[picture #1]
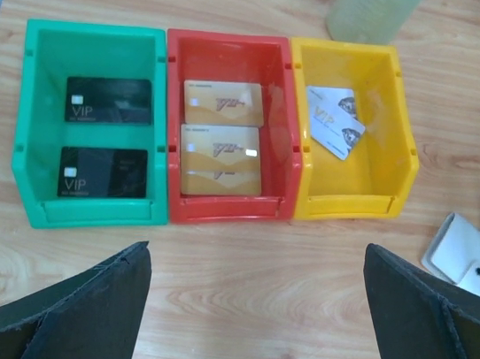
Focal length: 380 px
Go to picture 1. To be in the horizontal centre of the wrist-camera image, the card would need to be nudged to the right.
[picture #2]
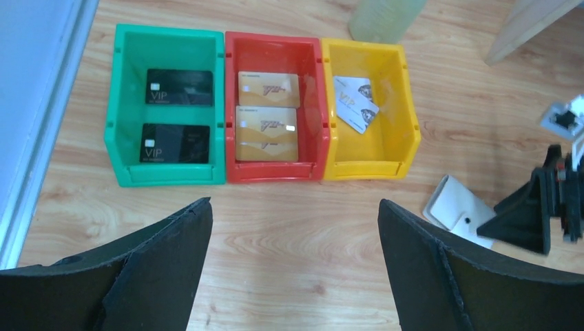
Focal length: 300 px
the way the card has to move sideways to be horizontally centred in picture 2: right.
